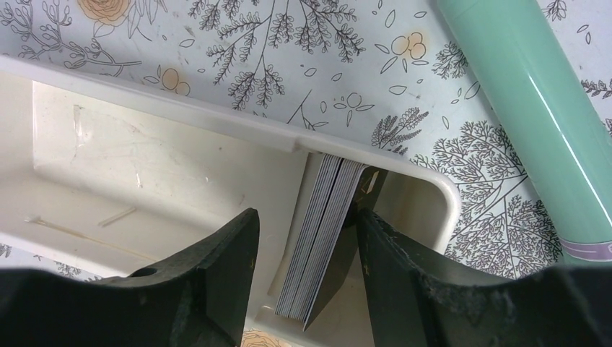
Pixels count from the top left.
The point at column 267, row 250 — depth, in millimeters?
That's 188 mm.

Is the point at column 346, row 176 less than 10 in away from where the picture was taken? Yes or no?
yes

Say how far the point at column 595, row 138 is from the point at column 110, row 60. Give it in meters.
Around 0.262 m.

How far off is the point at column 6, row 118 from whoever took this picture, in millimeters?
The depth is 191 mm.

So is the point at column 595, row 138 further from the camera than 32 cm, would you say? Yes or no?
no

